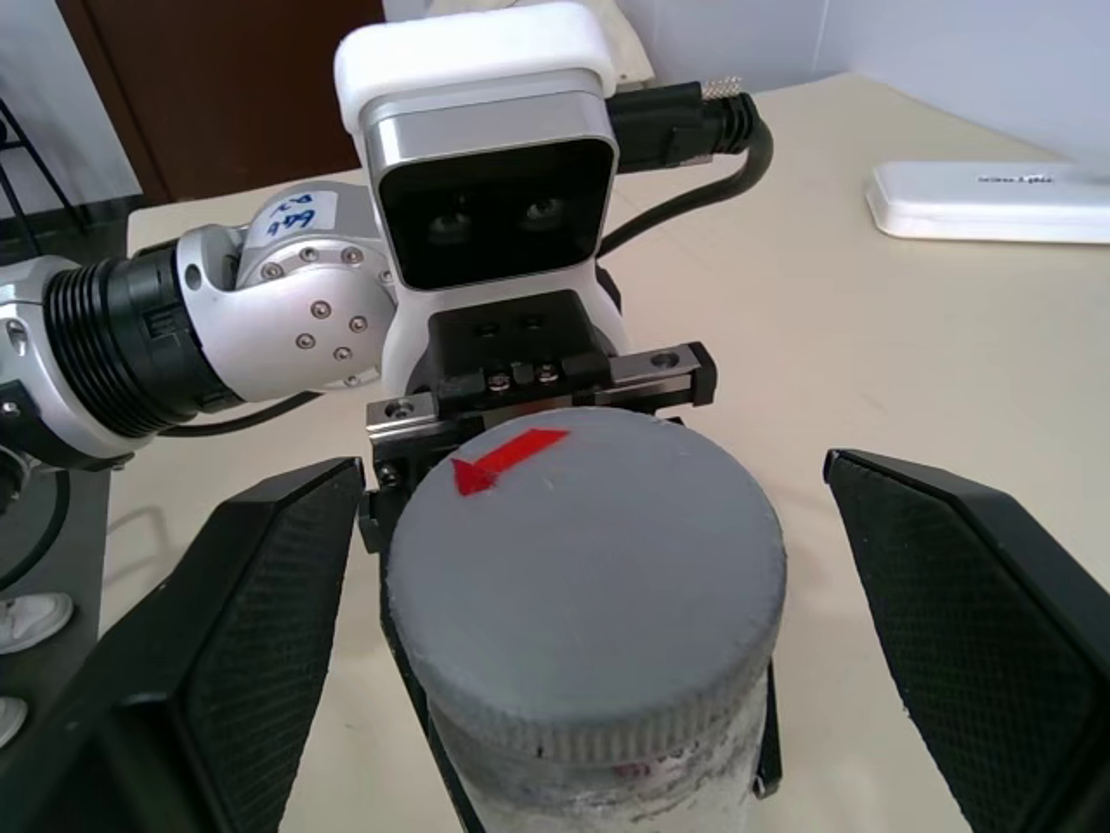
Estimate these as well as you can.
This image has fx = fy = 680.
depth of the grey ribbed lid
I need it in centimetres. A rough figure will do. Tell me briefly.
About 7 centimetres.
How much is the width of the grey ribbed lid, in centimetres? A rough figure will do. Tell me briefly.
The grey ribbed lid: about 4 centimetres.
